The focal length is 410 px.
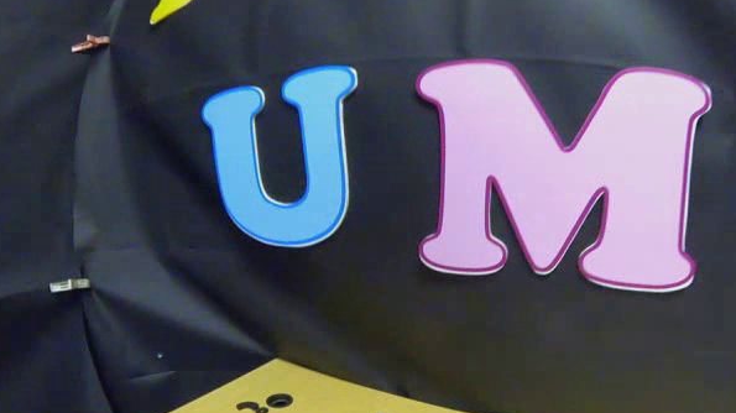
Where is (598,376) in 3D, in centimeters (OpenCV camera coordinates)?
(32.8, 26.9, 45.0)

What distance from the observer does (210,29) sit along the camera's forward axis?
0.675 meters

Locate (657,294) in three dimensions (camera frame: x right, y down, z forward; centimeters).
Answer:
(36.0, 11.2, 39.0)

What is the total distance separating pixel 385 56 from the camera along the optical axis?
532mm

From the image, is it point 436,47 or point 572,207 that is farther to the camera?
point 436,47

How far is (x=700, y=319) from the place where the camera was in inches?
14.11

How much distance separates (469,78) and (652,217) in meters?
0.300

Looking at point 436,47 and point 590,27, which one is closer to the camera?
point 590,27

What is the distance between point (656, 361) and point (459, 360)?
12.33 inches

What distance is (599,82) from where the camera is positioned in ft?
1.313

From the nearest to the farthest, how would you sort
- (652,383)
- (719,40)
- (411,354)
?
(719,40), (652,383), (411,354)

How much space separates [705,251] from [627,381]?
9.64 inches

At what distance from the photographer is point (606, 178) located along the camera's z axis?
41.1cm

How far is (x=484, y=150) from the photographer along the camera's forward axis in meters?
0.482

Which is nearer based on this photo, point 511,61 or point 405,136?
point 511,61

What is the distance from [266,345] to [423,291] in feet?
1.674

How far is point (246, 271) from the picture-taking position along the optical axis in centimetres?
77.9

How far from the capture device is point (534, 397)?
1.717ft

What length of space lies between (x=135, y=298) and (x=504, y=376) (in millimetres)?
883

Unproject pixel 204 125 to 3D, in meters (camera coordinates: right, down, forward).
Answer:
(-0.313, -0.184, 0.707)

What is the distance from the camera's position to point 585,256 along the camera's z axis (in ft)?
1.426

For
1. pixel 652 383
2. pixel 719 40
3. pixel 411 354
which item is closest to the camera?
pixel 719 40

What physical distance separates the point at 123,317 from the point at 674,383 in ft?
3.898
